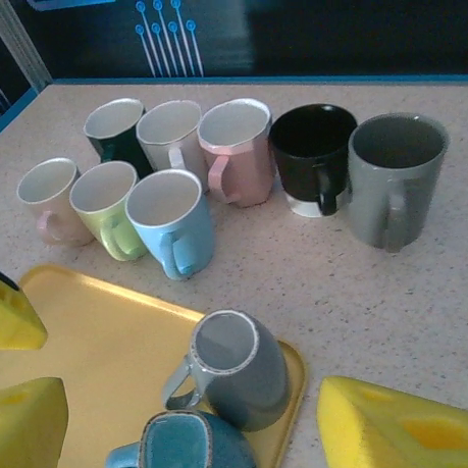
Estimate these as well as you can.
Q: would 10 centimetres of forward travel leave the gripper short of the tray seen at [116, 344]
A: yes
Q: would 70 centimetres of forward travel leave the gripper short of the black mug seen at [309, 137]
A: no
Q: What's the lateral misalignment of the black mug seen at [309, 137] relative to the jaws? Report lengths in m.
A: For the fingers to line up with the black mug seen at [309, 137], the hand should shift 0.137 metres right.
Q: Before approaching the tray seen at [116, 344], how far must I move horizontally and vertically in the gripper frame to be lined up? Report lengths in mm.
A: Aligning the claw with the tray seen at [116, 344] in the gripper's frame takes 77 millimetres left and 214 millimetres down.
